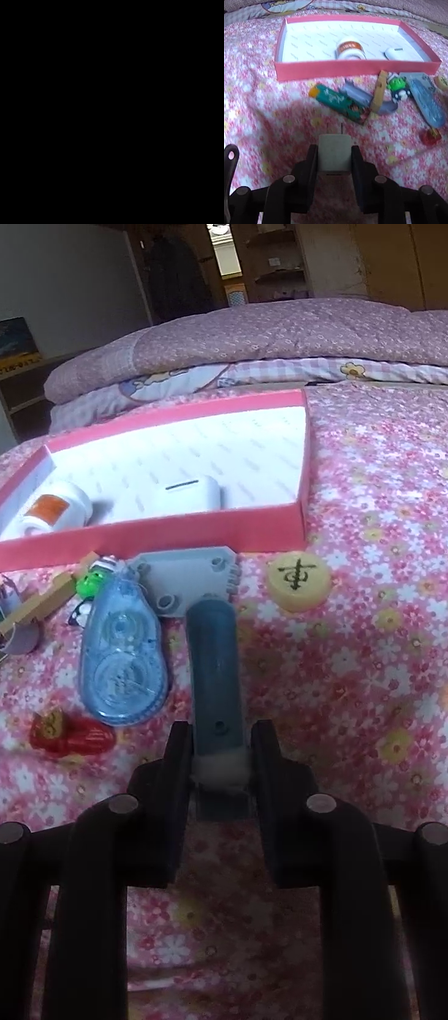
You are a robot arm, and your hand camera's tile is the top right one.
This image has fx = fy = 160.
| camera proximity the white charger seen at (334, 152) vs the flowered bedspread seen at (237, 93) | the white charger |
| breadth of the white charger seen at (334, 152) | 2.4 cm |
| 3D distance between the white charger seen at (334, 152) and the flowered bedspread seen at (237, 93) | 16.0 cm |
